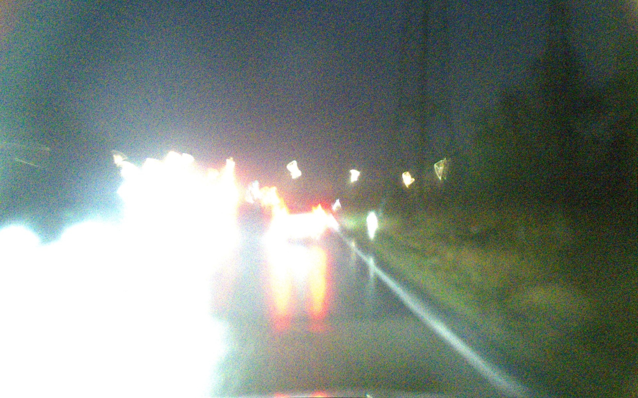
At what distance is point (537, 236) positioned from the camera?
15837mm

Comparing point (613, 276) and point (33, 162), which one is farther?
point (33, 162)

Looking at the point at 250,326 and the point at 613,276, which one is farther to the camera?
the point at 613,276

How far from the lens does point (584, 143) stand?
1719 cm

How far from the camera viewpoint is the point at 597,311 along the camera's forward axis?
7.61 metres

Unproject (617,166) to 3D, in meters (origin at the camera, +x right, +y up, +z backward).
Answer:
(7.49, 0.70, -13.72)

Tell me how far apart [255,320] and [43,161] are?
99.2 feet

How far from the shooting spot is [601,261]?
1161 centimetres

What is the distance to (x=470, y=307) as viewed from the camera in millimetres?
7825

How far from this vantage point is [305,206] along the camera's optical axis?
713 inches

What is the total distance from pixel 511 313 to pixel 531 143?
42.8ft

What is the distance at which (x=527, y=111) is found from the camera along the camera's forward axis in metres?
19.4

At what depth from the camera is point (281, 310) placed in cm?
744

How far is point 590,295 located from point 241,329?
5781 mm

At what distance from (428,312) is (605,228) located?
8.16 metres

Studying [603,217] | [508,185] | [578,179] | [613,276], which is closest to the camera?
[613,276]

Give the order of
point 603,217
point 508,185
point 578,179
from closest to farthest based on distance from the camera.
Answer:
point 603,217 < point 578,179 < point 508,185

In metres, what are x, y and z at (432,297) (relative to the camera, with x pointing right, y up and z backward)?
(1.85, -1.66, -9.17)

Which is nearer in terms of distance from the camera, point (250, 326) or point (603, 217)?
point (250, 326)

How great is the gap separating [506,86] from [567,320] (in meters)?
44.5

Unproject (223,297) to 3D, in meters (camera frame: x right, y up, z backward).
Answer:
(-1.60, -1.54, -8.53)

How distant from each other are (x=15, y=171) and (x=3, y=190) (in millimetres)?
4714

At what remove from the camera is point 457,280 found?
10.8 metres
